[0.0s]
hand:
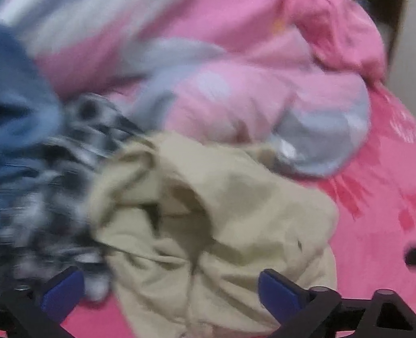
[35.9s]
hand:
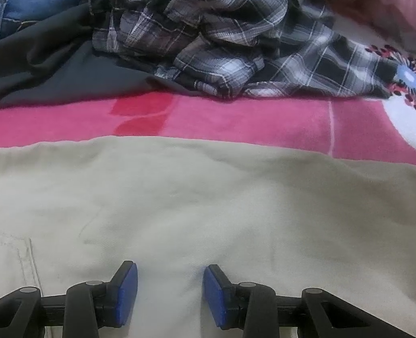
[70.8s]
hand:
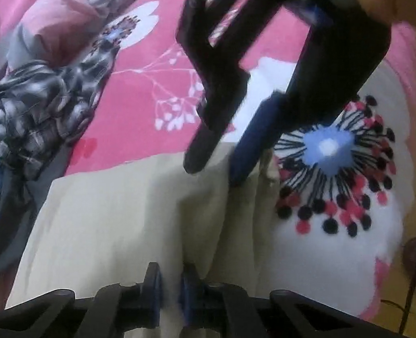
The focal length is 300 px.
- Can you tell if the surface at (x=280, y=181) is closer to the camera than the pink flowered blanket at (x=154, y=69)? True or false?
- true
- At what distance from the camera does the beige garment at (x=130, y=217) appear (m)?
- approx. 0.223 m
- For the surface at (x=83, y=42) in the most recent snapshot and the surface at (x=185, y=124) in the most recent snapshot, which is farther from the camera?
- the surface at (x=83, y=42) in the most recent snapshot
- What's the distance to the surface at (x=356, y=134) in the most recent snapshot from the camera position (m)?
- approx. 0.205 m
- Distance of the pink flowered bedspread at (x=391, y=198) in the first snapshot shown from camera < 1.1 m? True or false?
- true
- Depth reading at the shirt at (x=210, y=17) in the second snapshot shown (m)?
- approx. 0.222 m
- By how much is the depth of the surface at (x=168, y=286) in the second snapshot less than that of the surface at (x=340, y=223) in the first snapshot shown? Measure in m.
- 0.320 m
